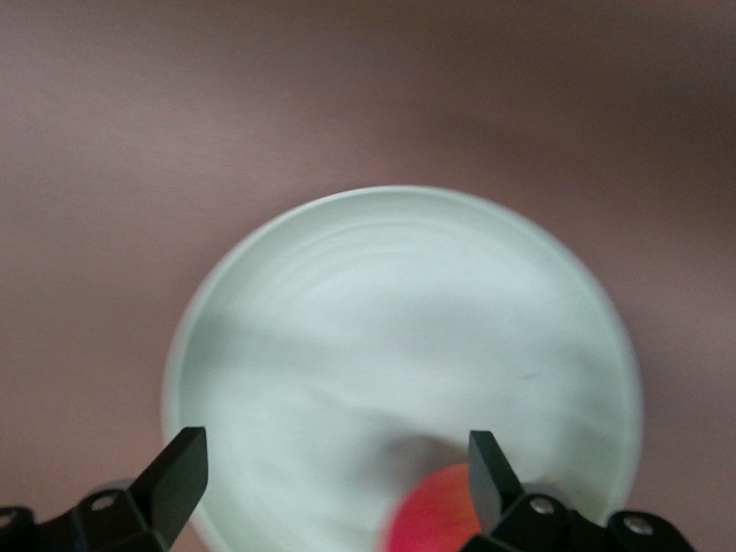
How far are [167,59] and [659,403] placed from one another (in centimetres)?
32.0

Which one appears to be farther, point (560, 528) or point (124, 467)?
point (124, 467)

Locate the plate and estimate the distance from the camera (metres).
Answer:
[391,323], 0.236 metres

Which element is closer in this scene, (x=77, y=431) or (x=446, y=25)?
(x=446, y=25)

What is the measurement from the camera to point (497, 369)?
0.765ft

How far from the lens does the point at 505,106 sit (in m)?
0.231

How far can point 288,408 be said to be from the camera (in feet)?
0.787

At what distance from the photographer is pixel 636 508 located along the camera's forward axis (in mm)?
237

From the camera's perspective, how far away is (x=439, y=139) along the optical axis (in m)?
0.234

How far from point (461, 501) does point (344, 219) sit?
146mm

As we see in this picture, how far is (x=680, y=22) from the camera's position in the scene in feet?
0.732

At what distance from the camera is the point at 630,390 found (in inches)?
8.63

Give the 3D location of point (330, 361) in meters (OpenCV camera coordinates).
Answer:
(-0.022, 0.045, 0.238)

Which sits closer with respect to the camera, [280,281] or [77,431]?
[280,281]

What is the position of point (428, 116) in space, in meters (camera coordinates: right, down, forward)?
(0.030, -0.085, 0.234)

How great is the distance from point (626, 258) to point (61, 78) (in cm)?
32.1

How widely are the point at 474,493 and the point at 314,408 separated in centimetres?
11.8

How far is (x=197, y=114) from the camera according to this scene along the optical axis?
241 mm
